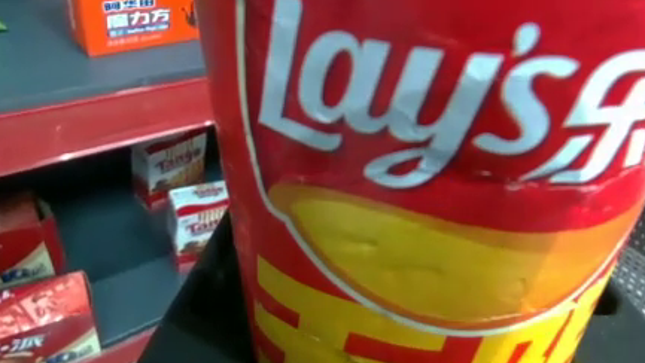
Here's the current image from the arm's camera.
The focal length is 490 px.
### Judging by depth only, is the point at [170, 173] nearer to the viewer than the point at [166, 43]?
No

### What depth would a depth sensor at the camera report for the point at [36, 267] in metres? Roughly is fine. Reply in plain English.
About 0.69 metres.

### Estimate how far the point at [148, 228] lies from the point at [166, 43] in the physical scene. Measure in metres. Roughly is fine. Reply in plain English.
roughly 0.47 metres

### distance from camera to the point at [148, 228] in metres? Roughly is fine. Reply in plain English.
Looks like 0.81 metres.

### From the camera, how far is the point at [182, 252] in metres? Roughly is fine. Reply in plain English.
Approximately 0.74 metres.

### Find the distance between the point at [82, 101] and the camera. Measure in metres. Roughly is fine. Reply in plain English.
0.36 metres or so.

